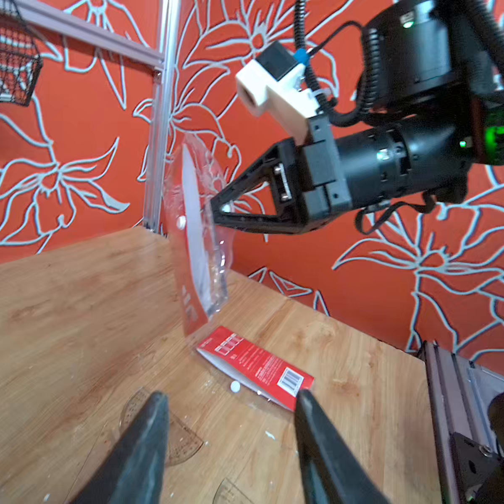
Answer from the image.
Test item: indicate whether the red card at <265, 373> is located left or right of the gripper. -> The side of the gripper that the red card at <265, 373> is on is the right.
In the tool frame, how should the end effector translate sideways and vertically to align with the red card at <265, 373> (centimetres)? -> The alignment correction needed for the red card at <265, 373> in the gripper's own frame is 4.9 centimetres to the right and 23.5 centimetres down.
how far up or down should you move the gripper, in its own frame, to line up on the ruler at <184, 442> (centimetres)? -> The TCP, moving up or down in gripper coordinates to center on the ruler at <184, 442>, needs to go 22.3 centimetres down.
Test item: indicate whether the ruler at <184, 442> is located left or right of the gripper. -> The side of the gripper that the ruler at <184, 442> is on is the left.
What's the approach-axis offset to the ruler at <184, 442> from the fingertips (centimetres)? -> The forward distance from the fingertips along the tool axis to the ruler at <184, 442> is 11.7 centimetres.
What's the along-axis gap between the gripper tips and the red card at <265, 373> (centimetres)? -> Only counting the approach direction, the red card at <265, 373> is forward of the fingertip plane by 20.8 centimetres.
